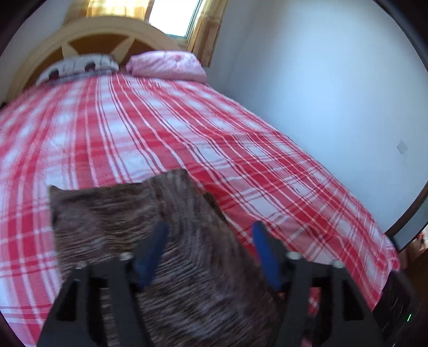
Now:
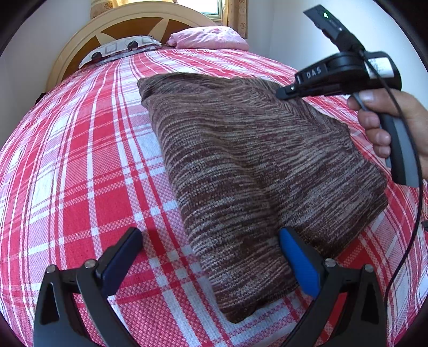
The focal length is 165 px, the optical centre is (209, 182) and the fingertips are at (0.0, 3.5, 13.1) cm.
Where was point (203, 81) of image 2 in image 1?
[105, 202]
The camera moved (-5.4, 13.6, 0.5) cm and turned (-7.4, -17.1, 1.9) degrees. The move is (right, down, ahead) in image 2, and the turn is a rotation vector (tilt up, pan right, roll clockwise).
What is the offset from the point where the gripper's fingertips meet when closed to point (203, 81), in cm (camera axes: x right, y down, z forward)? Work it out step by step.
Match in image 1: (105, 202)
Lens distortion: too large to triangulate
Estimated depth ≈ 19.3 cm
Right of the camera ≈ -0.7 cm
Down from the camera ≈ -13.7 cm
From the fingertips = (right, down, depth) - fingertips = (-0.7, -13.7, 19.3) - (0.0, 3.5, 13.1) = (-0.7, -17.2, 6.2) cm
Between the fingers? no
